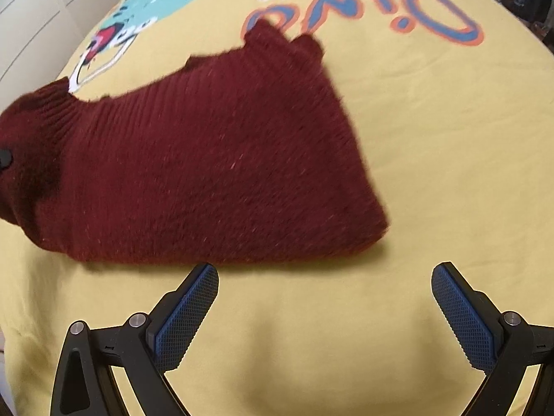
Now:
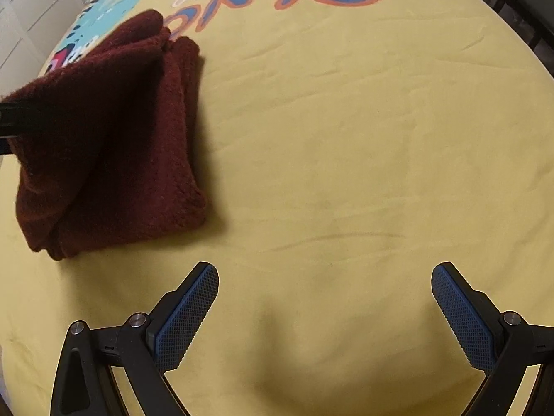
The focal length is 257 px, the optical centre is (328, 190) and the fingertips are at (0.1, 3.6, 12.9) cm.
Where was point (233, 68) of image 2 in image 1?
[371, 83]
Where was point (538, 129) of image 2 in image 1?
out of view
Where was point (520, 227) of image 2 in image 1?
out of view
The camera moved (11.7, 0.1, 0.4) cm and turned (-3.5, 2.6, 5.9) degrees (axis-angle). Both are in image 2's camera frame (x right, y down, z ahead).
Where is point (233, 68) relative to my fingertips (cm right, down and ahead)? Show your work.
Match in image 1: (371, 83)
Lens distortion: too large to triangulate
Depth by eye ≈ 22.7 cm
Right of the camera ≈ -9.6 cm
Down from the camera ≈ -12.3 cm
Offset = (right, down, depth) - fingertips = (-9.6, -12.3, 22.7) - (0.1, 3.6, 12.9) = (-9.7, -15.9, 9.8) cm
Would the fingertips close on that exact spot? no
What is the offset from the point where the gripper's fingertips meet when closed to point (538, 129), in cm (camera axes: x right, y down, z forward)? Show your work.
Match in image 1: out of view, so can't triangulate
Depth by eye ≈ 19.1 cm
Right of the camera ≈ 21.4 cm
Down from the camera ≈ -6.2 cm
Offset = (right, down, depth) - fingertips = (21.4, -6.2, 19.1) - (0.1, 3.6, 12.9) = (21.3, -9.8, 6.2) cm
Would the fingertips close on that exact spot? no
